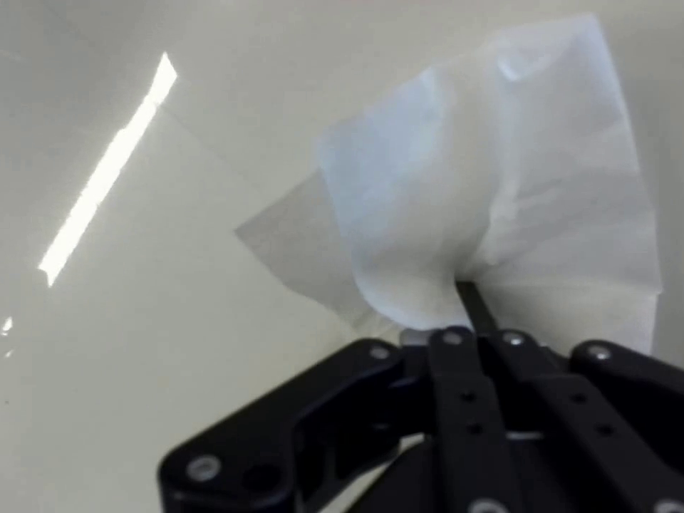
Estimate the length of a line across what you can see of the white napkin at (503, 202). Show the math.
Physical span ≈ 12.7 cm
Edge pixels: (250, 247), (640, 179)
Span in pixels = √((640 − 250)² + (247 − 179)²) = 396 px
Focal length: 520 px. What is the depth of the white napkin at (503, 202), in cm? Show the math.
Distance = focal length × physical span ÷ span in pixels = 520 × 12.7 ÷ 396 = 16.7 cm
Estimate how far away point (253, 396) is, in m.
0.203
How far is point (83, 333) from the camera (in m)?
0.215
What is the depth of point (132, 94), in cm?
18.4
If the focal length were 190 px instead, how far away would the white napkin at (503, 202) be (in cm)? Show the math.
Distance = focal length × physical span ÷ span in pixels = 190 × 12.7 ÷ 396 = 6.1 cm
